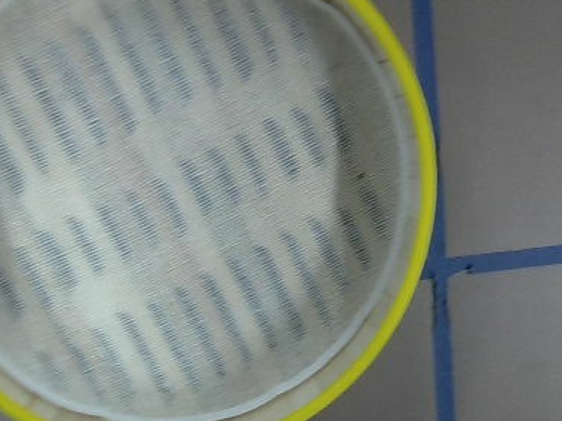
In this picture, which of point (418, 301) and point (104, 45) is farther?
point (418, 301)

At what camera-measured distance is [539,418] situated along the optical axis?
0.366 m

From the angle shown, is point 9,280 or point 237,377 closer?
point 9,280

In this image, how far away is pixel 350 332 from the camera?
1.067 ft

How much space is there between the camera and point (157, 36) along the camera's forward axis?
0.309 metres

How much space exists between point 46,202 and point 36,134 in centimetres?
3.1

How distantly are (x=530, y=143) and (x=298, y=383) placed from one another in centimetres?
16.6

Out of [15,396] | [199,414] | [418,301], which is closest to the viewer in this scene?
[15,396]

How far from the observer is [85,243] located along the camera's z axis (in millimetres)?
315

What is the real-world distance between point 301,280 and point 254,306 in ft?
0.085

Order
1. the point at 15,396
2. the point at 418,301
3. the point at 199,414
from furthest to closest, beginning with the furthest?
the point at 418,301
the point at 199,414
the point at 15,396

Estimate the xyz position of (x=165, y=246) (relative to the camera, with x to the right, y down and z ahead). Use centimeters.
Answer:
(-5.5, 1.7, 32.4)

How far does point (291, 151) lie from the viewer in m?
0.325

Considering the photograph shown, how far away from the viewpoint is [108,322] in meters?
0.318

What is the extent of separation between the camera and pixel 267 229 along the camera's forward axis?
1.072ft

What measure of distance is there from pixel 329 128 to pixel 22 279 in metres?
0.157

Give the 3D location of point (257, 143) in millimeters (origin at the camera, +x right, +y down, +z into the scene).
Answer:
(-11, -31, 323)

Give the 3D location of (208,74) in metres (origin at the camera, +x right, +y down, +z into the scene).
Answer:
(-0.033, -0.061, 0.315)

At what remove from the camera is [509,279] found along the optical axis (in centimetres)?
35.6

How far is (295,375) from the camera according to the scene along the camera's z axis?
0.325 metres

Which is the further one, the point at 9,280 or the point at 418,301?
the point at 418,301

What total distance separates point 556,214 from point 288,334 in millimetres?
151

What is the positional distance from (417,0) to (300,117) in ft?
0.264
